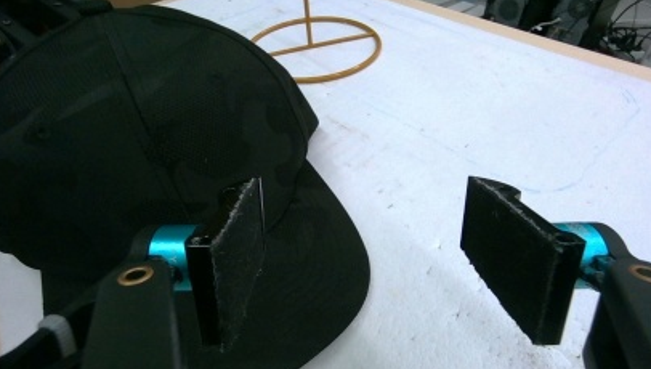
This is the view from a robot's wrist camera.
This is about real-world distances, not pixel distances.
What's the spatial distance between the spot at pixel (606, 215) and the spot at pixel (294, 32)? 374 millimeters.
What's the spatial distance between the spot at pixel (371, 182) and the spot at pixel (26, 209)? 192 millimeters.
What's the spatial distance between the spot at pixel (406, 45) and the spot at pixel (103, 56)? 322 millimeters.
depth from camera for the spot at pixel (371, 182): 250 millimeters.
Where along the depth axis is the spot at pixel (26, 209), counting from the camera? 154 millimeters.
